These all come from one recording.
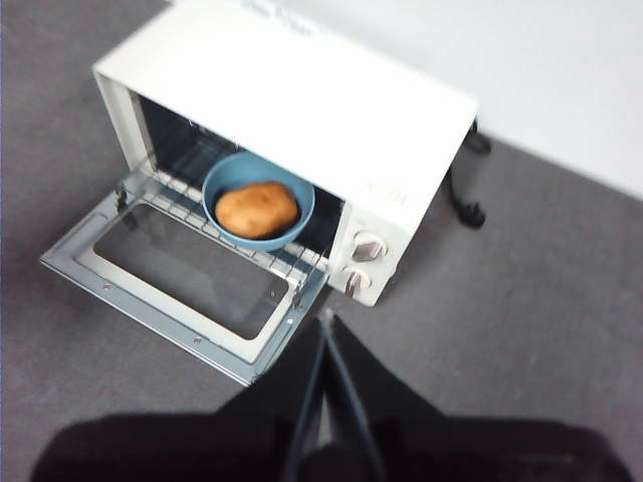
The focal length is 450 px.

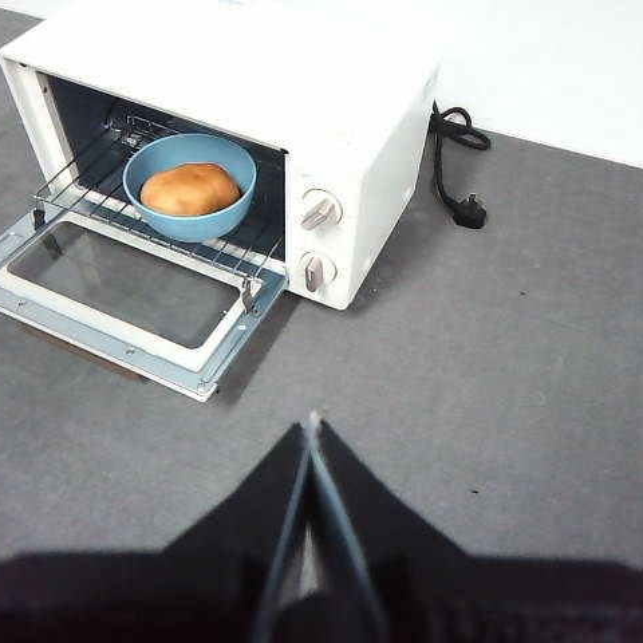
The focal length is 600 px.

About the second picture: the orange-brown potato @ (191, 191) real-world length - 8.8 cm
